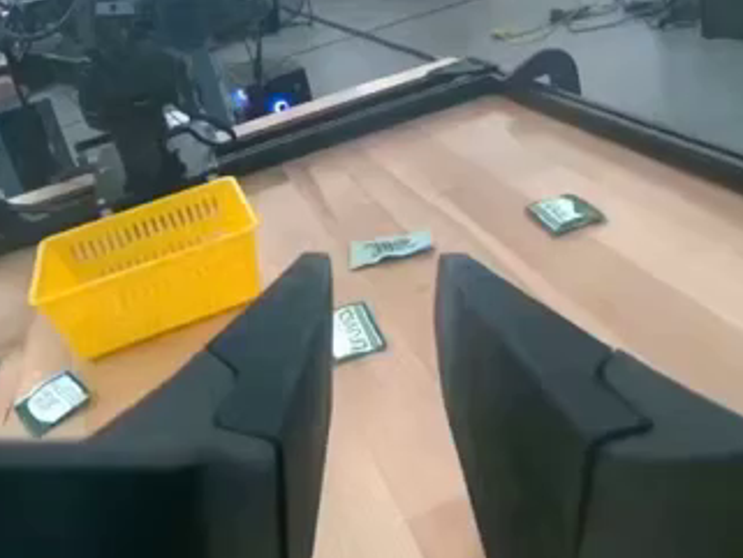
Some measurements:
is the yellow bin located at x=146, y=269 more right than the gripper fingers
No

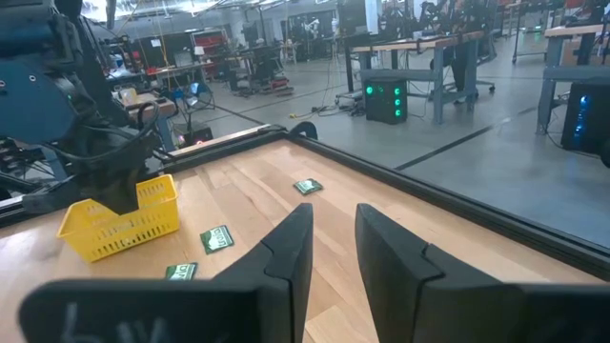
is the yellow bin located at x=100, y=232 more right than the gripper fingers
No

